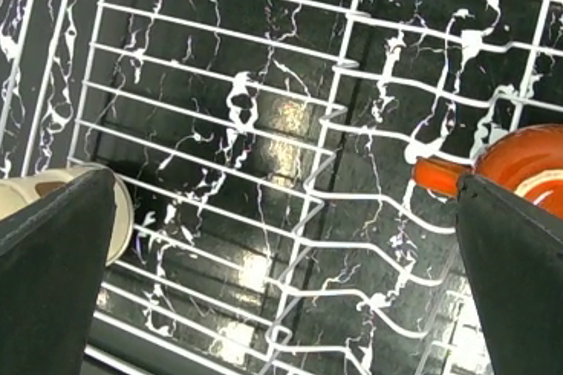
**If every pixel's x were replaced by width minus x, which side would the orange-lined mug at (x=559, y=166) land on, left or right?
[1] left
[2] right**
[1]

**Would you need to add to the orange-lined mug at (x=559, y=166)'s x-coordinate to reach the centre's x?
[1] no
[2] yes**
[1]

